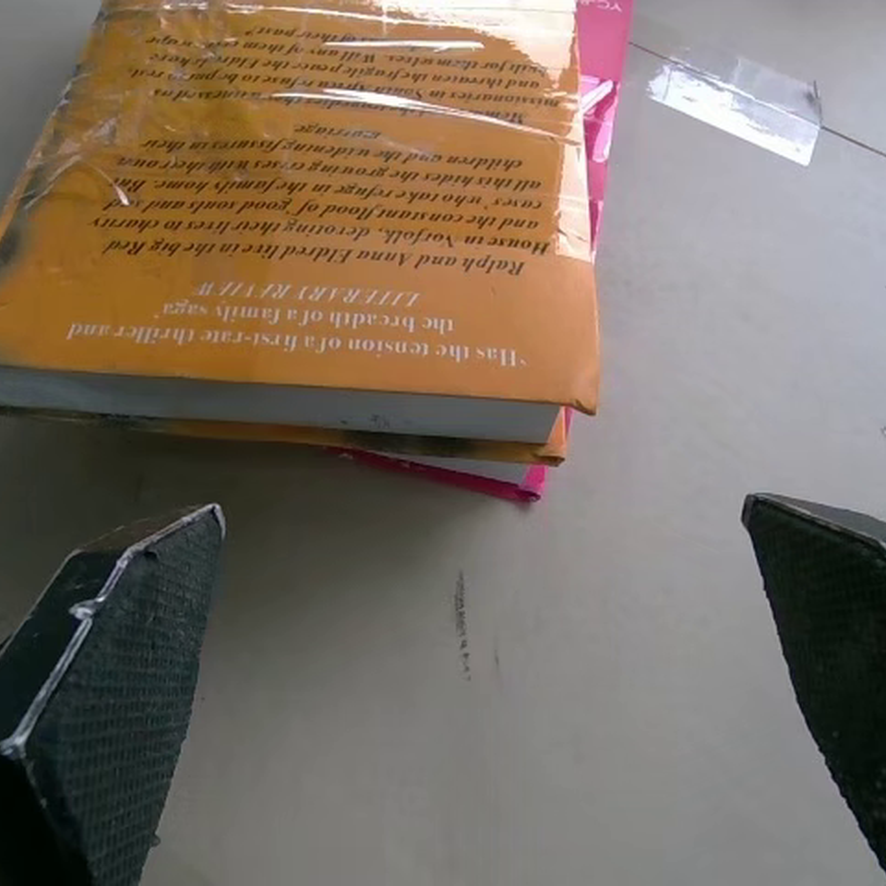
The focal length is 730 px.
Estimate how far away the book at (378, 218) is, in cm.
15.7
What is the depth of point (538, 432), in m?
0.145
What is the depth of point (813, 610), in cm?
8.4
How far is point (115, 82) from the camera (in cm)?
17.3
